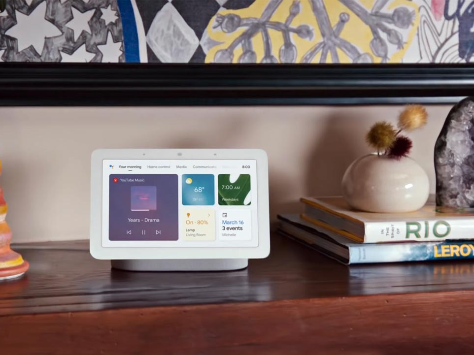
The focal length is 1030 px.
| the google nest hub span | 18 centimeters |
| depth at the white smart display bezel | 105 centimeters |
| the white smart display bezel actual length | 18 centimeters |
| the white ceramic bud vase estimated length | 10 centimeters |
